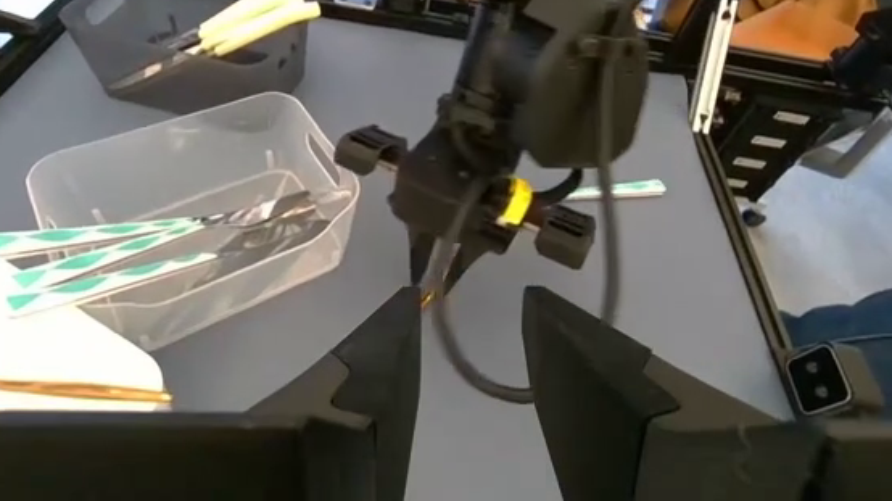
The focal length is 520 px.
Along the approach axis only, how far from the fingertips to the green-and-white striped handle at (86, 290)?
~160 mm
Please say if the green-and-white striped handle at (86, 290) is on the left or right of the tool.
Left
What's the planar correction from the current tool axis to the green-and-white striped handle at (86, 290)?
Left: 198 mm; down: 82 mm
